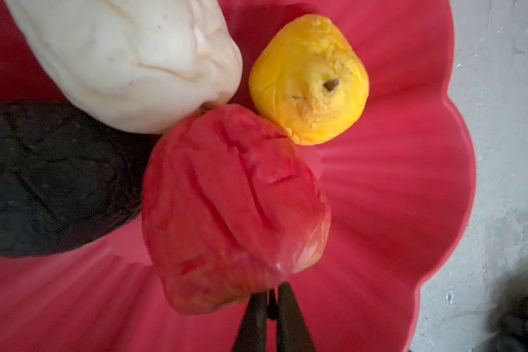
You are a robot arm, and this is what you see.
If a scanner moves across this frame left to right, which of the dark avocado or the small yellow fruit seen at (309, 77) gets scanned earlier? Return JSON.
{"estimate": "the dark avocado"}
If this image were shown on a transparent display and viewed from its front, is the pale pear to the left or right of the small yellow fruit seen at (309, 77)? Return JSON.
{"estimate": "left"}
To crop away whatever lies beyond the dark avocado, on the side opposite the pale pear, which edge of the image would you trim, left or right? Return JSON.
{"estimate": "left"}
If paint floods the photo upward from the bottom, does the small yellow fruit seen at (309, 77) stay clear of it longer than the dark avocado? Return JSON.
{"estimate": "yes"}
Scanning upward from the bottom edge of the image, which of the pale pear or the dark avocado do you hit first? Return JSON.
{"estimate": "the dark avocado"}
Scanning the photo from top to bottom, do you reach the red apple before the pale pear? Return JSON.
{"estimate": "no"}
